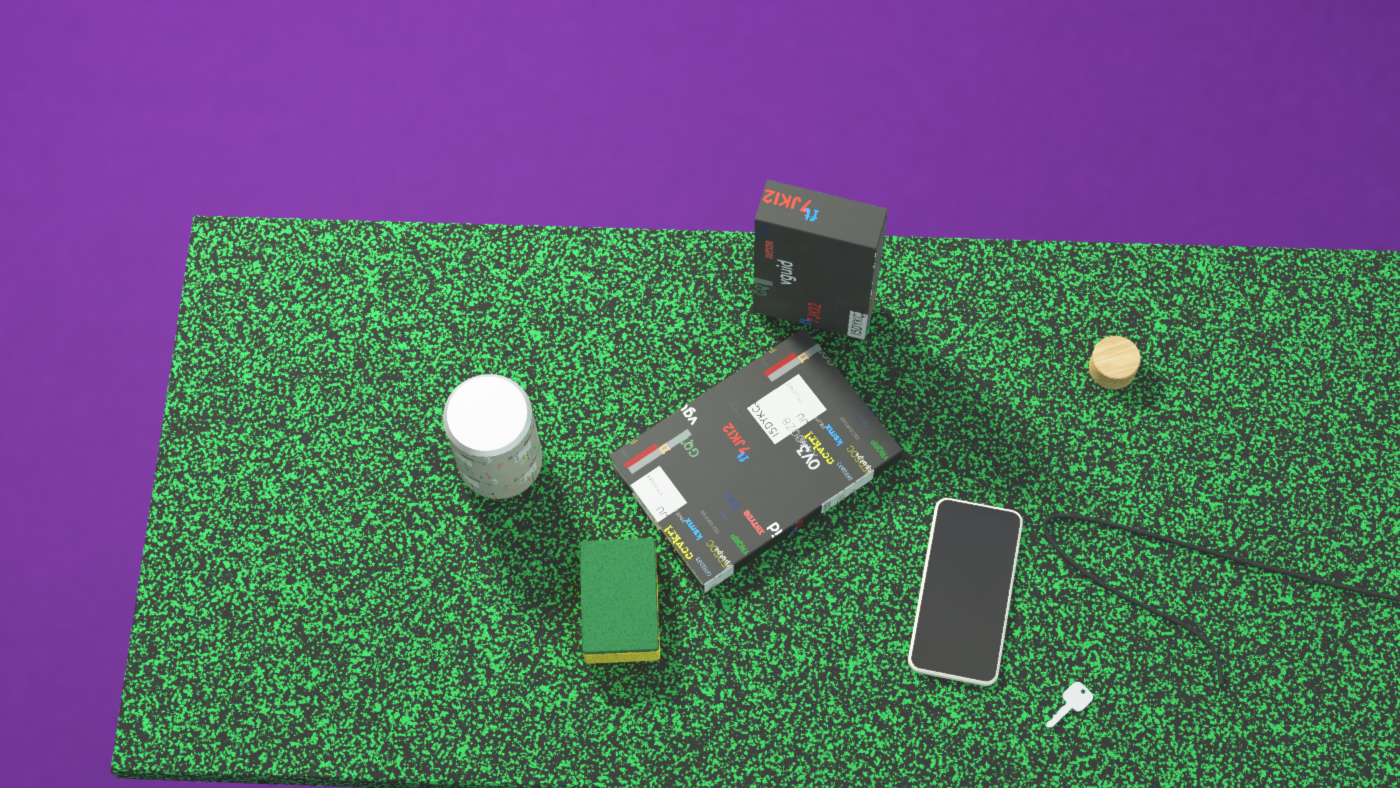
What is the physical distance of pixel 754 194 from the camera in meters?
2.754

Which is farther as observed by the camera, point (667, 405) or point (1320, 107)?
point (1320, 107)

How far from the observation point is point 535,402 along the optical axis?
6.166ft

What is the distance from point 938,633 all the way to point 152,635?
666 mm

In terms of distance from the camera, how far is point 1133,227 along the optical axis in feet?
8.947

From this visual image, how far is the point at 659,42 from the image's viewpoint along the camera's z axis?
2845 mm

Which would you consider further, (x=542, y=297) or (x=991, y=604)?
(x=542, y=297)

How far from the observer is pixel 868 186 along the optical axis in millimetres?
2756

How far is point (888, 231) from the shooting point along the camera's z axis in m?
2.730

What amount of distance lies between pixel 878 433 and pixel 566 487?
0.903ft

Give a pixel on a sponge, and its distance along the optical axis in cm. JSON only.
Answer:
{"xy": [619, 600], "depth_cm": 177.1}

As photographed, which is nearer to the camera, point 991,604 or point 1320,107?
point 991,604

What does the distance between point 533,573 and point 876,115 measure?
117.0 centimetres

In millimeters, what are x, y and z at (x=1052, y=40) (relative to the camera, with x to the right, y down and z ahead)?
(471, -473, 2837)

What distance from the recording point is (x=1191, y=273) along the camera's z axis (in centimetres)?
191.8

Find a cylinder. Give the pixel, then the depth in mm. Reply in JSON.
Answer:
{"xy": [1114, 362], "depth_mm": 1859}

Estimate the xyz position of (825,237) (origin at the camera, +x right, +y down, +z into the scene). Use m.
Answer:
(0.103, -0.128, 1.738)

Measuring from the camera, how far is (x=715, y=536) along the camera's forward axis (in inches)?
71.06

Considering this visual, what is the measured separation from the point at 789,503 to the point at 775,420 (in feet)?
0.254
